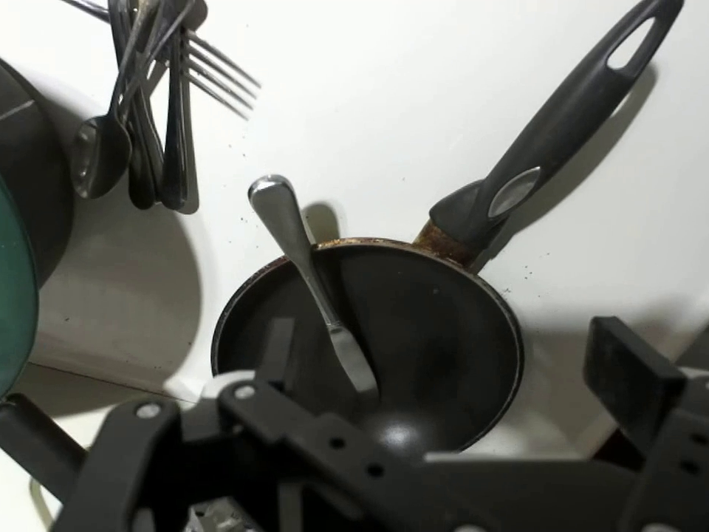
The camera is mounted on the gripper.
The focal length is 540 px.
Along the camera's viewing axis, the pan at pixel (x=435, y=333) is 36 cm out.
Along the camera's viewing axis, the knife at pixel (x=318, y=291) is 32 cm out.
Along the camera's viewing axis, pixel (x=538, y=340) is 38 cm out.
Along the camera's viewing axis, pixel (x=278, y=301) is 34 cm out.
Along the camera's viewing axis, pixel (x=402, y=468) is 9 cm out.
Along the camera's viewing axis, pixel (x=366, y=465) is 9 cm out.
